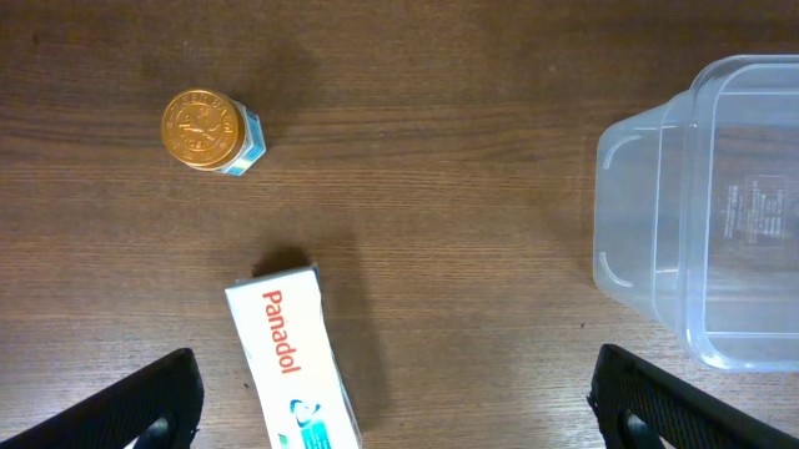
> How much more forward travel do the fingers need to be level with the container at pixel 697,226? Tell me briefly.
3.1 inches along the approach axis.
> right shift needed to reach the container at pixel 697,226? Write 1 for yes and 0 for no.
1
